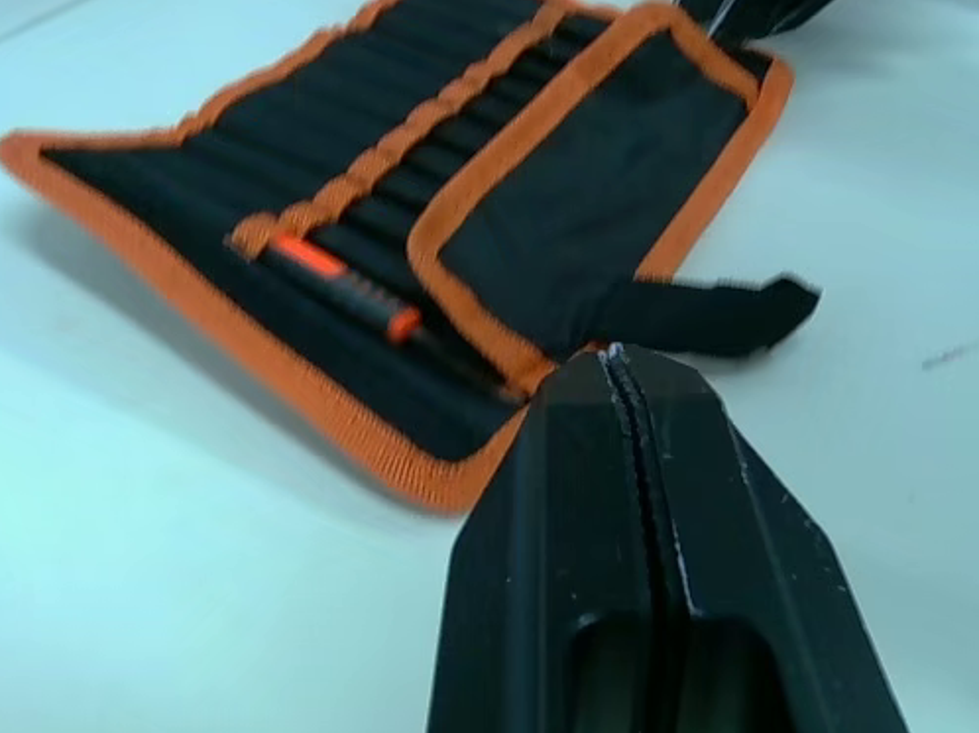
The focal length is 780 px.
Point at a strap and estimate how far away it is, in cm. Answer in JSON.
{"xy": [665, 317], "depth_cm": 19.1}
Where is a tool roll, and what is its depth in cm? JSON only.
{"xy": [459, 195], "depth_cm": 21.1}
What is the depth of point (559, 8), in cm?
28.8
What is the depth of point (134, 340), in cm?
19.0
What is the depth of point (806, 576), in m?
0.061
